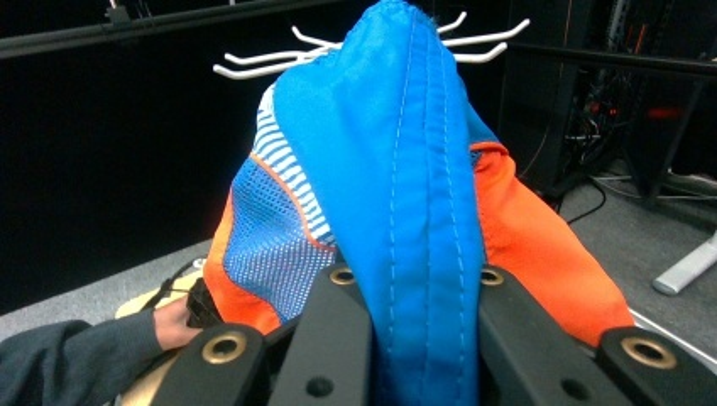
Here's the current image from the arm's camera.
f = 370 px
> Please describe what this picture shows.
A black gripper is positioned at a blue and orange fabric item with mesh and striped sections, in front of a rack with white hooks, while a person's hand is visible at the lower left.
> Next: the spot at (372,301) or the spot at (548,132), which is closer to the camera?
The spot at (372,301)
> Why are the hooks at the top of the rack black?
The hooks are not black; they are white.
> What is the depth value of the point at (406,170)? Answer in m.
About 0.08 meters
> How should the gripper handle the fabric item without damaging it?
It should grip a thick fold of the solid fabric gently and avoid snagging the mesh section.
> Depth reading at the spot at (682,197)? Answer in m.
About 1.71 meters
